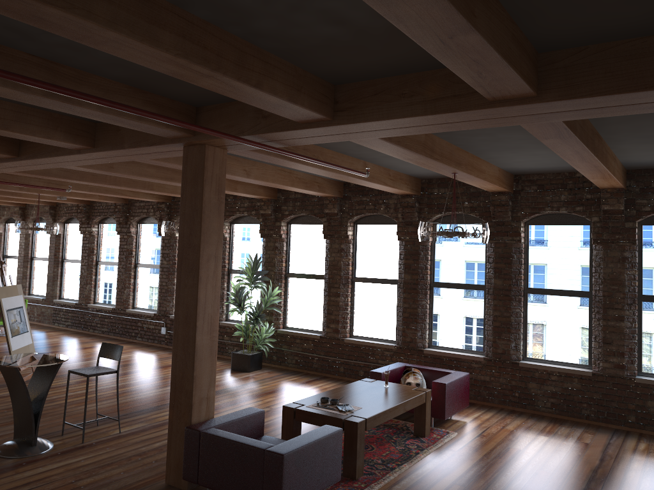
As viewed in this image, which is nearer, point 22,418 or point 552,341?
point 22,418

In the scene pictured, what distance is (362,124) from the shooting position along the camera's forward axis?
4.16 meters

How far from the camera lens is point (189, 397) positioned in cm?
501

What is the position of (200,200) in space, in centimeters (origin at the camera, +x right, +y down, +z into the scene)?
(-115, -17, 512)

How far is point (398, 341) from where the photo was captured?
30.2ft

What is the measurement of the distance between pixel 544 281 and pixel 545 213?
0.98 meters

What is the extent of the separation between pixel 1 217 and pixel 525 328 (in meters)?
14.7

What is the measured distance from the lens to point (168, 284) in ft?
40.2

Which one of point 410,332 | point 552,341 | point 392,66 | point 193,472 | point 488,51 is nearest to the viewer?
point 488,51

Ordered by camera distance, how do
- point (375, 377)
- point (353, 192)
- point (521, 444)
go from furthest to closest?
point (353, 192) > point (375, 377) > point (521, 444)

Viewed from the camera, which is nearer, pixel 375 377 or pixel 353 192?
pixel 375 377

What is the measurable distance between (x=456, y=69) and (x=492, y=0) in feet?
1.34

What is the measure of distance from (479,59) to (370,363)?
7288 millimetres

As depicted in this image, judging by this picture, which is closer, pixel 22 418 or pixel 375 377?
pixel 22 418

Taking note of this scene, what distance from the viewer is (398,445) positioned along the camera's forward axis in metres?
6.34

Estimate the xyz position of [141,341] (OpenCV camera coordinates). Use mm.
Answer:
(-4122, 2731, 12570)

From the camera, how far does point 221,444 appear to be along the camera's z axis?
4.61 meters

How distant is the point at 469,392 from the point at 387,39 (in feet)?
21.5

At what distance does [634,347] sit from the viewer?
7384mm

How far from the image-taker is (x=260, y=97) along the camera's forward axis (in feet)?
12.1

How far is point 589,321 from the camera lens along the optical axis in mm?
7791

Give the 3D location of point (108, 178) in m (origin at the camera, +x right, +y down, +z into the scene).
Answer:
(-3.60, -0.67, 9.35)

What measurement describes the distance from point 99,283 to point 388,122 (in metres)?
11.7
